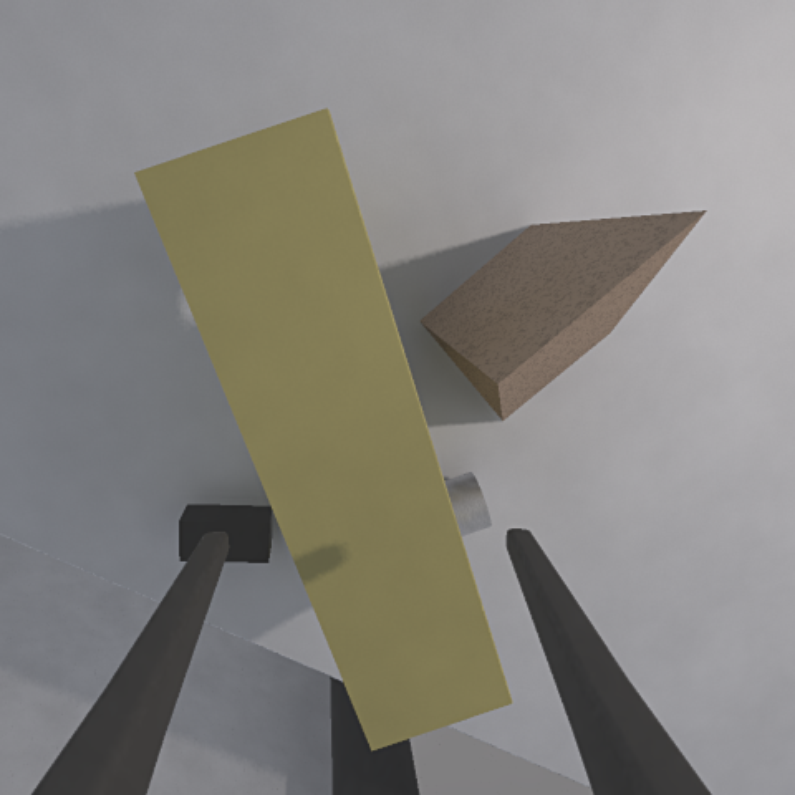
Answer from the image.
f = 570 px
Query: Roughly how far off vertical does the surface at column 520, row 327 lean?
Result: 0°
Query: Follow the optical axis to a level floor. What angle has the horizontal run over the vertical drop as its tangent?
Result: 17°
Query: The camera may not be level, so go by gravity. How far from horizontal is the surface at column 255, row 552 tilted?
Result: 0°
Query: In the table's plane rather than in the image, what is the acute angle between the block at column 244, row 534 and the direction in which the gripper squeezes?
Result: 4°
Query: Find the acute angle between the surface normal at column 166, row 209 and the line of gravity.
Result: 0°
